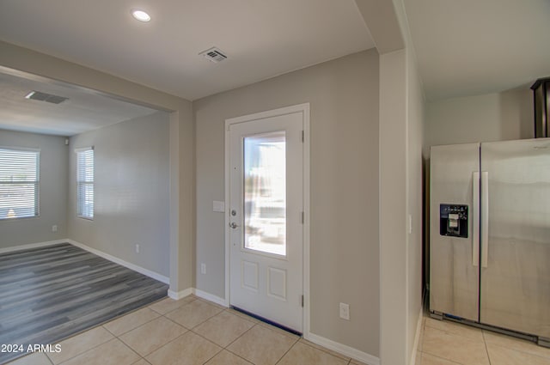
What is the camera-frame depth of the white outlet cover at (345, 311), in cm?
206.1
